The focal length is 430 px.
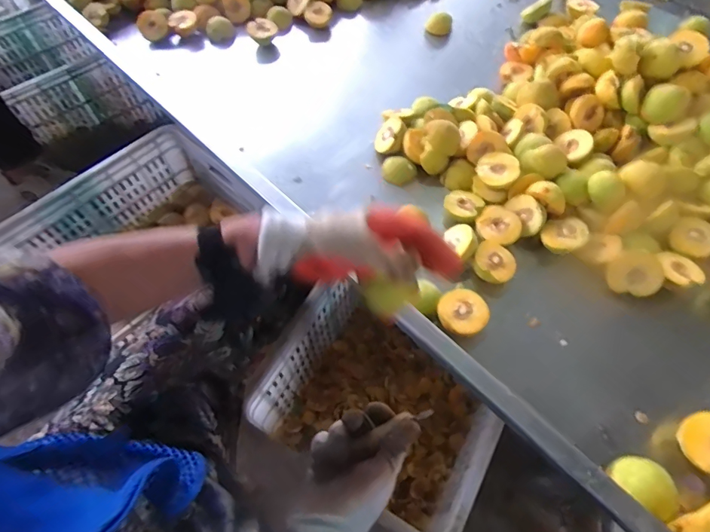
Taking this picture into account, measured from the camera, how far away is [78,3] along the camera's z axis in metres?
0.987

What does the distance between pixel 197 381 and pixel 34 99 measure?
107.2 centimetres

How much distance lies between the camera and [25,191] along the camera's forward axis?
1.237m

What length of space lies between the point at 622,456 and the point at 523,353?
0.147 meters

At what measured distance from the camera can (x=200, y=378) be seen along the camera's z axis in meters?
0.512

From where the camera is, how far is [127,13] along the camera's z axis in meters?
0.968

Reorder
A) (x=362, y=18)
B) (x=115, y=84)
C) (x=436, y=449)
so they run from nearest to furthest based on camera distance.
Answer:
(x=436, y=449)
(x=362, y=18)
(x=115, y=84)

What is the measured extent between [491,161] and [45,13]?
1.434 m

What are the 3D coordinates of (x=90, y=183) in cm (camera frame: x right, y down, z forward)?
(-57.2, -17.8, 93.2)

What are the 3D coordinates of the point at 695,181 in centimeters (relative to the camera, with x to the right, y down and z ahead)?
(50.1, -12.4, 63.5)

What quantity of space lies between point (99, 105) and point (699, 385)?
1528 millimetres

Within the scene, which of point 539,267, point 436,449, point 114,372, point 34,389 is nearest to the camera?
point 34,389

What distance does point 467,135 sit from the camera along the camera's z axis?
28.11 inches

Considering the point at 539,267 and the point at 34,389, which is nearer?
the point at 34,389

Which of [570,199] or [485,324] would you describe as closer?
[485,324]

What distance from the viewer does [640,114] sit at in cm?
68.7

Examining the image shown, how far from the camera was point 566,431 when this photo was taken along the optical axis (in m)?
0.496

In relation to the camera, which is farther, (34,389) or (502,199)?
(502,199)

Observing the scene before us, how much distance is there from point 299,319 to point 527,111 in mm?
511

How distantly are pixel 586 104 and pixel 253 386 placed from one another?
696 millimetres

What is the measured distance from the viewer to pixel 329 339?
0.913m

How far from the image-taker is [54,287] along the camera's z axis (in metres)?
0.324

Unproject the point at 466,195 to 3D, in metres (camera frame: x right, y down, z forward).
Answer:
(0.167, -0.106, 0.648)
